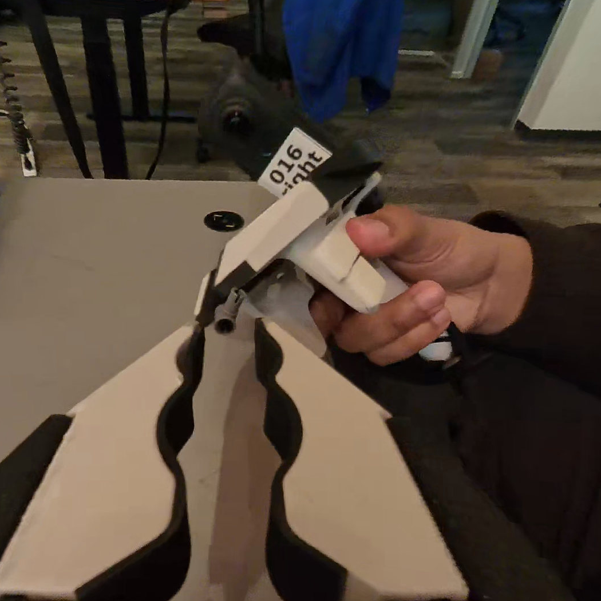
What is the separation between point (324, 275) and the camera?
0.630ft

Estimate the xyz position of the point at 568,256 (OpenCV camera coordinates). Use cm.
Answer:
(16.3, -2.2, 32.2)

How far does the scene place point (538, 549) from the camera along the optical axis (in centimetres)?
33.1

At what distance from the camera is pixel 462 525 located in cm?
7.2

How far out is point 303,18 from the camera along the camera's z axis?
1660 millimetres

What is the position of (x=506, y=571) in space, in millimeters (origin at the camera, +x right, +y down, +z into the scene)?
(29, 39, 66)

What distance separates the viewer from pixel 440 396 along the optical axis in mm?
309

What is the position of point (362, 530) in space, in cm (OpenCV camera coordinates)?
(0.9, 3.6, 6.9)

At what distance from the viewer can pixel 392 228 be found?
0.771 ft

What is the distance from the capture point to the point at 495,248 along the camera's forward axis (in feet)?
0.968

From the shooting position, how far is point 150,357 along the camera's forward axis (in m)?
0.109

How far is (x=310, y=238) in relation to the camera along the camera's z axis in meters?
0.194
